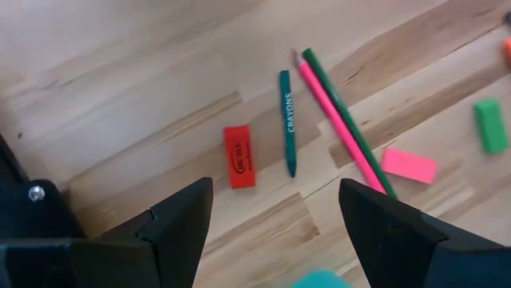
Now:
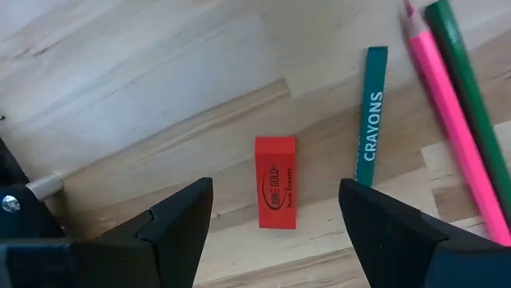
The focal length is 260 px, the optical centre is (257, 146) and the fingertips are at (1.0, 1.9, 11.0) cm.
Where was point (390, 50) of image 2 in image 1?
[290, 72]
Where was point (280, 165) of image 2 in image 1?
[241, 142]
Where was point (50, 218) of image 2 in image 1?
[64, 209]
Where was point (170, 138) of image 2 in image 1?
[163, 136]
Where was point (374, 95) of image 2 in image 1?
[287, 95]
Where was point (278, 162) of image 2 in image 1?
[240, 140]
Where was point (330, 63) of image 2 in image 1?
[262, 81]
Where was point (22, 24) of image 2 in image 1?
[53, 64]
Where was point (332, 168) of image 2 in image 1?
[272, 141]
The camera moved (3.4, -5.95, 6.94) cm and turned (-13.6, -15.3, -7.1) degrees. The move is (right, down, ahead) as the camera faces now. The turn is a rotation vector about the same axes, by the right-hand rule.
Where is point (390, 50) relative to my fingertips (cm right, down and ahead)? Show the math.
In image 1: (290, 72)
Lens distortion: small
Corrected for the turn = (290, 72) rotated by (13.6, 15.3, 7.1) degrees = (388, -1)
Parallax in y = -1 - 50 = -51 px
Pixels from centre = -1 - 146 = -147 px
Depth = (focal length * move down - pixels from centre * move ahead) / parallax = (260 * (-5.95) - (-147) * 6.94) / (-51) = (-1547 - (-1020.18)) / (-51) = -526.82 / (-51) = 10.3 cm
Right of the camera = (x - centre x) * depth / focal length = (390 - 257) * 10.3 / 260 = 5.3 cm
Down from the camera = (y - centre y) * depth / focal length = (50 - 146) * 10.3 / 260 = -3.8 cm
Offset = (right, down, depth) - fingertips = (5.3, -3.8, 10.3) - (1.0, 1.9, 11.0) = (4.3, -5.7, -0.7) cm
Between the fingers? no
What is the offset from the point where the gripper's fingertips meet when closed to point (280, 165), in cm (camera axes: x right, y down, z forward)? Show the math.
In image 1: (241, 142)
Lens distortion: small
Corrected for the turn = (241, 142) rotated by (13.6, 15.3, 7.1) degrees = (317, 80)
Parallax in y = 80 - 165 = -85 px
Pixels from centre = 80 - 146 = -66 px
Depth = (focal length * move down - pixels from centre * move ahead) / parallax = (260 * (-5.95) - (-66) * 6.94) / (-85) = (-1547 - (-458.04)) / (-85) = -1088.96 / (-85) = 12.8 cm
Right of the camera = (x - centre x) * depth / focal length = (280 - 257) * 12.8 / 260 = 1.1 cm
Down from the camera = (y - centre y) * depth / focal length = (165 - 146) * 12.8 / 260 = 0.9 cm
Offset = (right, down, depth) - fingertips = (1.1, 0.9, 12.8) - (1.0, 1.9, 11.0) = (0.1, -1.0, 1.8) cm
Between the fingers? no
